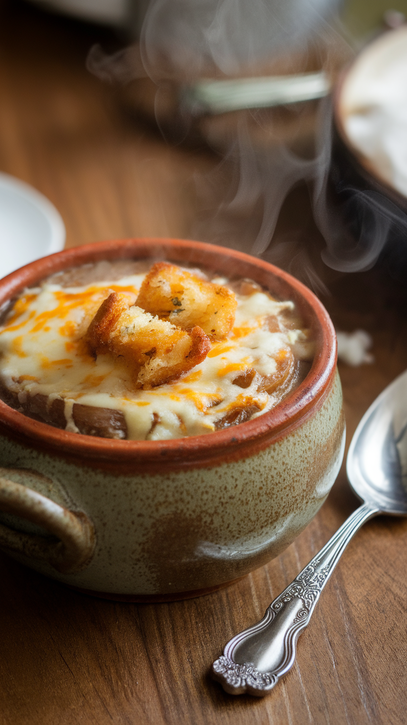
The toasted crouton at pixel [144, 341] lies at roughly 31.4 centimetres from the camera.
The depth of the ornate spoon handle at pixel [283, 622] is 31.9 centimetres.
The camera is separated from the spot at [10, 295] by 35.6 centimetres.
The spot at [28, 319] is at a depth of 34.2 centimetres.
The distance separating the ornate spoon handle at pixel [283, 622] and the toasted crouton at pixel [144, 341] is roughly 10.2 centimetres.
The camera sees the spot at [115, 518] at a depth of 29.5 centimetres.
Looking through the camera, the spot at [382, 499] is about 37.2 centimetres away.
